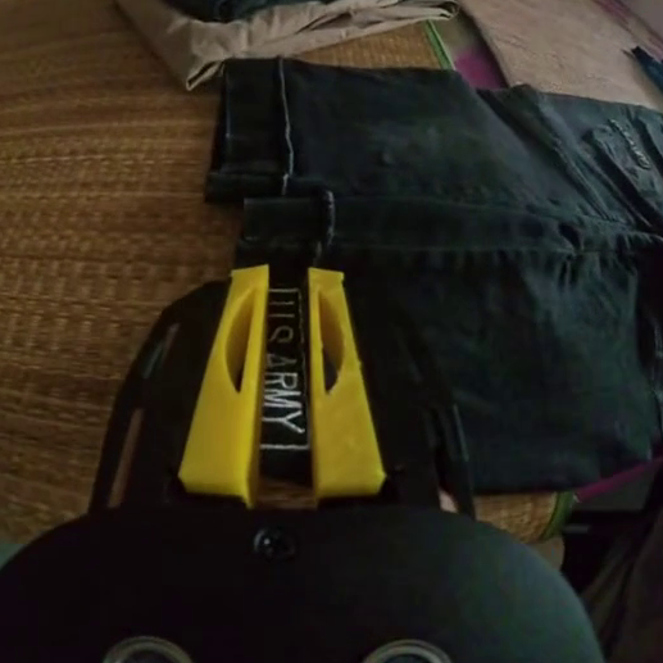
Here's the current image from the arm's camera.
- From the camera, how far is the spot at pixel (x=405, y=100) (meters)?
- roughly 0.288 meters
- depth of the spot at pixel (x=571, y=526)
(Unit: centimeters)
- roughly 21.8 centimeters
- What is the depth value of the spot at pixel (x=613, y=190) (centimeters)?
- roughly 33.0 centimeters
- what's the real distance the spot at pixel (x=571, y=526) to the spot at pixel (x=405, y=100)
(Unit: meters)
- roughly 0.376 meters
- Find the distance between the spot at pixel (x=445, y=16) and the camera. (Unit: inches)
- roughly 15.2 inches
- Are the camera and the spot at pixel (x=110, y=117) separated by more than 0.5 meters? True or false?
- false
